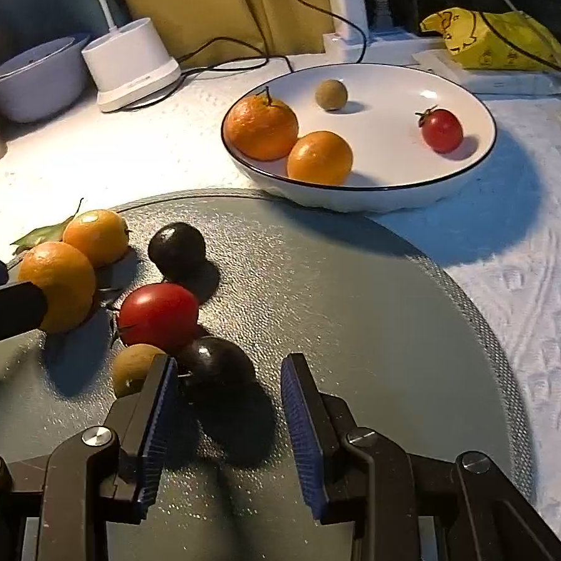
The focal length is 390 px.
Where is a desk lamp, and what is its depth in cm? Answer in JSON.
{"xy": [131, 64], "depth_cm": 39.6}
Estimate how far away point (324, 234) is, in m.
0.189
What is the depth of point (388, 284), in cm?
15.9
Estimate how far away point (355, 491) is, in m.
0.064
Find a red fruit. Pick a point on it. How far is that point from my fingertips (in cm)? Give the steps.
Where the fingertips would meet: at (231, 369), depth ≈ 12.9 cm
Red fruit: at (158, 316), depth ≈ 14.6 cm
Ahead = object depth - fingertip depth = 14.6 - 12.9 = 1.7 cm
Right of the fingertips ≈ -2.8 cm
Down from the fingertips ≈ -1.6 cm
Total distance = √(ahead² + right² + down²) = √(1.7² + (-2.8)² + (-1.6)²) = 3.6 cm
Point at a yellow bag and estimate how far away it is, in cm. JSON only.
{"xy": [475, 47], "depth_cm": 23.7}
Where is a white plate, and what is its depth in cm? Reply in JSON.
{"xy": [394, 174], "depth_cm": 20.5}
